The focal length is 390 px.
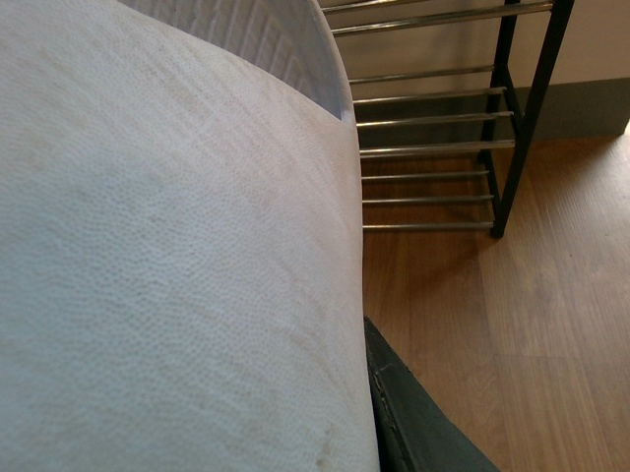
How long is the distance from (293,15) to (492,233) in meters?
0.607

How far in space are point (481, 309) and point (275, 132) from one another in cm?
55.9

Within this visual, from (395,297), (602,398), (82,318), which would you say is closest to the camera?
(82,318)

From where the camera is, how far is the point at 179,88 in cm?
6.2

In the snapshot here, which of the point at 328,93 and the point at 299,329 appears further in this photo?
the point at 328,93

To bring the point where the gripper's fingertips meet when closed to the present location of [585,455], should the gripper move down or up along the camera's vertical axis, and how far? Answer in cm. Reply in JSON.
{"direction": "down", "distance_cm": 21.6}

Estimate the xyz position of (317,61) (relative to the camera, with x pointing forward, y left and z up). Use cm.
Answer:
(9.3, 0.0, 4.3)

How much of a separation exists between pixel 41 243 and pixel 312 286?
0.040 m

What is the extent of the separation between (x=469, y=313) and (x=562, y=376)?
0.133 metres

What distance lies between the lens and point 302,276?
65 mm

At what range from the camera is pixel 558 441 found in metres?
0.445

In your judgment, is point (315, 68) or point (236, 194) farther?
point (315, 68)

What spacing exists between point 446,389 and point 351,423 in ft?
1.624

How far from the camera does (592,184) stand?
2.100ft

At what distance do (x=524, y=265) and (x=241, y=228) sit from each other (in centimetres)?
61.6

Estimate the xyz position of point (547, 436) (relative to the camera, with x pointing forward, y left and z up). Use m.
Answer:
(0.450, -0.270, -0.227)

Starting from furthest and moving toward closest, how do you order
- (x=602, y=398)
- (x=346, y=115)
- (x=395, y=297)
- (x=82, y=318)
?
(x=395, y=297) → (x=602, y=398) → (x=346, y=115) → (x=82, y=318)

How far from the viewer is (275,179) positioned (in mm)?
66

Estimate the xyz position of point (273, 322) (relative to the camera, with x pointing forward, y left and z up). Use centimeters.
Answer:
(6.1, 0.7, -1.3)

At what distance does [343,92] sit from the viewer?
92mm

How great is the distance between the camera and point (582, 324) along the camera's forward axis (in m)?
0.518

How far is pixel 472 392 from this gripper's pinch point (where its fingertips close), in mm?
472

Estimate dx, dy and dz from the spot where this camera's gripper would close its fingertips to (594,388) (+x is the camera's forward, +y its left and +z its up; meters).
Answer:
(0.373, -0.332, -0.159)

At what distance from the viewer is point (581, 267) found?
56.1cm

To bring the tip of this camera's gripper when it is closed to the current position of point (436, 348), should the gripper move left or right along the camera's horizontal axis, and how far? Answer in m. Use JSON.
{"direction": "right", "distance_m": 0.159}

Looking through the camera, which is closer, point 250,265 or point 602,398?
point 250,265

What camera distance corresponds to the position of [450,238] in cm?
63.7
